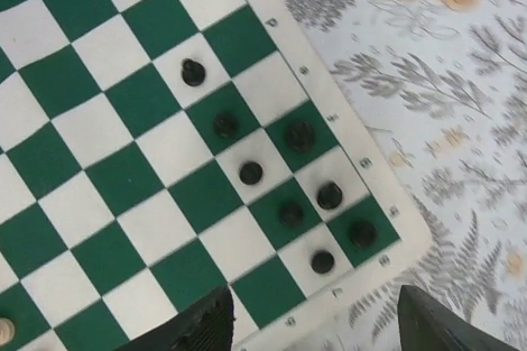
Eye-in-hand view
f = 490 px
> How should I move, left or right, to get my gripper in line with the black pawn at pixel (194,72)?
left
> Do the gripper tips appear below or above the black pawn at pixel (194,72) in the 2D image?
below
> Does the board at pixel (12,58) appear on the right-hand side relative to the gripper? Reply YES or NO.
NO
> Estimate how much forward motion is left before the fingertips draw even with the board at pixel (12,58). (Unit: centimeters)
about 20.1 cm
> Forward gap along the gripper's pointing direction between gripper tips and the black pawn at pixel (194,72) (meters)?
about 0.199 m
